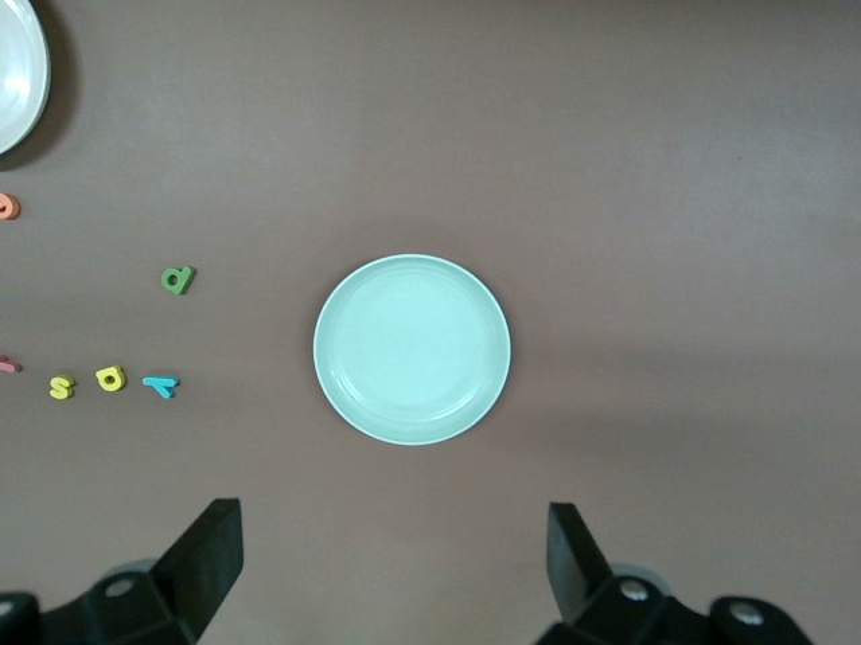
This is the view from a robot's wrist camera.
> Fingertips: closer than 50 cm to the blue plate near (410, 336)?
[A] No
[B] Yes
[B]
